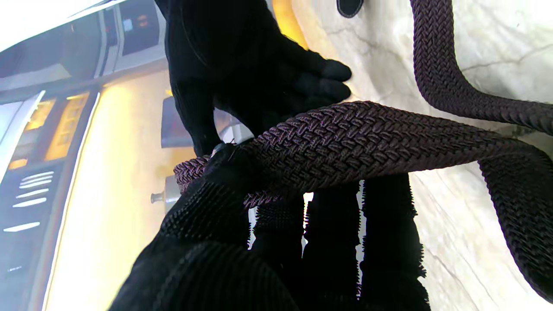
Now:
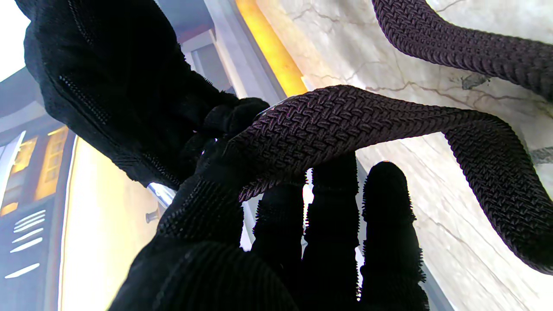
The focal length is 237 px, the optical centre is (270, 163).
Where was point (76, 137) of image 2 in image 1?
[94, 106]
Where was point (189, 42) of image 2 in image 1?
hidden
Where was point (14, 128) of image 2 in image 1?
[33, 85]
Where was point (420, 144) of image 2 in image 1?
[434, 179]
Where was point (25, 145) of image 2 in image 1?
[43, 104]
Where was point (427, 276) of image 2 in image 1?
hidden
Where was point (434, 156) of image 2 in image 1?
[446, 193]
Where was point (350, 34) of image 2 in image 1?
[386, 63]
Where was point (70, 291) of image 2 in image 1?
[66, 255]
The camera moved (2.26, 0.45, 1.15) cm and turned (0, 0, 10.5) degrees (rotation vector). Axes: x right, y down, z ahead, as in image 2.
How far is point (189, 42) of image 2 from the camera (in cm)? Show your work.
Match in image 1: hidden, so can't triangulate
Depth ≈ 72.5 cm
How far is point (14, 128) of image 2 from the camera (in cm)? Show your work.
Match in image 1: (33, 85)
Lens distortion: too large to triangulate
Depth ≈ 72.7 cm
